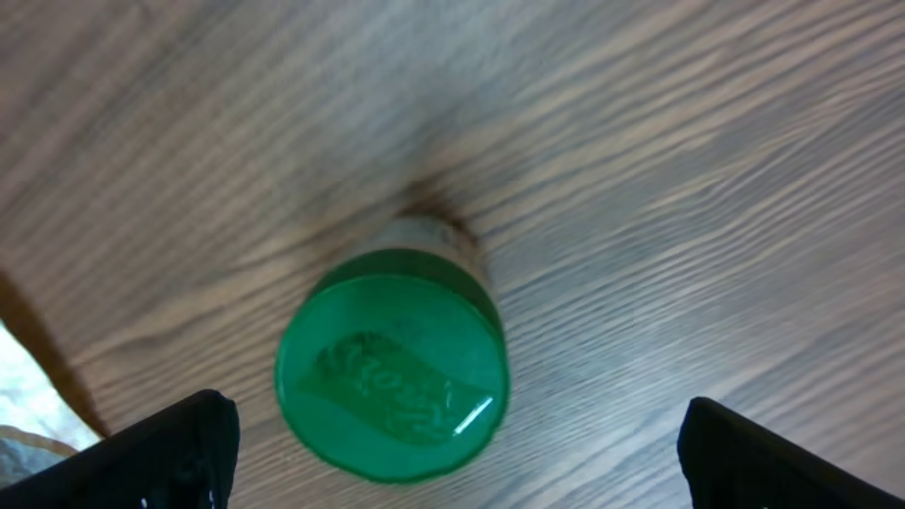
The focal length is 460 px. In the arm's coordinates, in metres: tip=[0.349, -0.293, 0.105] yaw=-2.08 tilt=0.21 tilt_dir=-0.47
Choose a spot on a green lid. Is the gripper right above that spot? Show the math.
Green lid: at (392, 364)
Going straight down, the gripper lands at: (451, 359)
Offset right in the image ≈ -0.015 m
Offset up in the image ≈ -0.002 m
Image right, in the arm's axes = (cos(yaw), sin(yaw)) = (cos(-2.08), sin(-2.08)) = (-0.487, -0.873)
Image up, in the arm's axes = (-sin(yaw), cos(yaw)) = (0.873, -0.487)
Move = offset right * image right + offset up * image up = -0.015 * (-0.487, -0.873) + (-0.002) * (0.873, -0.487) = (0.006, 0.014) m
Target = tip + move = (0.349, -0.293) + (0.006, 0.014) = (0.355, -0.279) m
Length of the move = sqrt(0.006^2 + 0.014^2) = 0.015 m
Lined up (within 0.02 m)? 0.015 < 0.02, so yes
